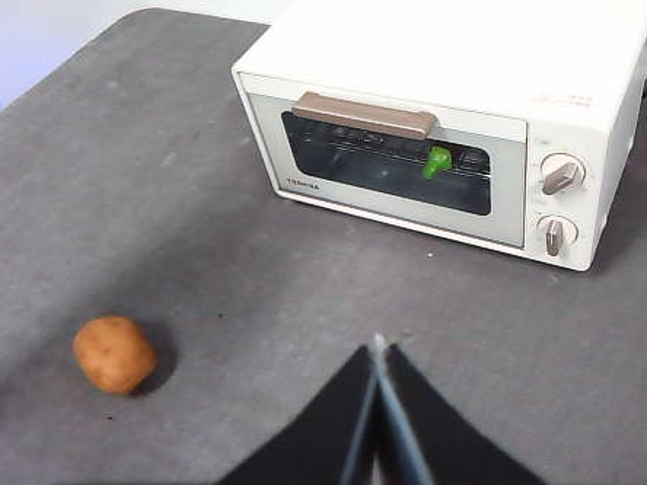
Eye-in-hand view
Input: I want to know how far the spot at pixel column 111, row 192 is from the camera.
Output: Roughly 863 millimetres.
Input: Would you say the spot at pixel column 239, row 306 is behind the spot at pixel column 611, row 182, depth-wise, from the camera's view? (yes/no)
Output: yes
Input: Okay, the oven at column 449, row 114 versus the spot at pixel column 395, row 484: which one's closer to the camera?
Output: The spot at pixel column 395, row 484 is closer to the camera.
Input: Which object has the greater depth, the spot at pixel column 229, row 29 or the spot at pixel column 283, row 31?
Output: The spot at pixel column 229, row 29.
